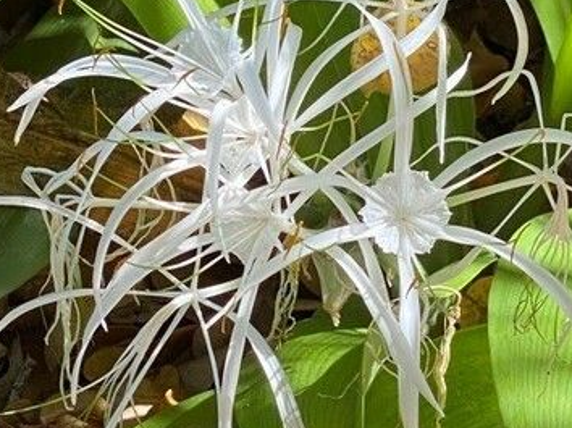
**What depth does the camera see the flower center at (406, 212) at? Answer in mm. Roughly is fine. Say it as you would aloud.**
six hundred seventy-seven millimetres

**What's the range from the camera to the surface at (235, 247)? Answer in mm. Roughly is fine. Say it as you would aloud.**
seven hundred seven millimetres

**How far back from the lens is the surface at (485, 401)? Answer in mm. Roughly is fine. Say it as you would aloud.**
eight hundred forty-three millimetres

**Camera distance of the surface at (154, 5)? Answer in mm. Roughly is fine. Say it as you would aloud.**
eight hundred sixty millimetres

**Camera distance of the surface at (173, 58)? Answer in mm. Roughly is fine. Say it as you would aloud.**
seven hundred forty-seven millimetres

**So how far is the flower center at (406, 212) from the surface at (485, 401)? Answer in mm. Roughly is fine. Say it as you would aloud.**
one hundred eighty-eight millimetres

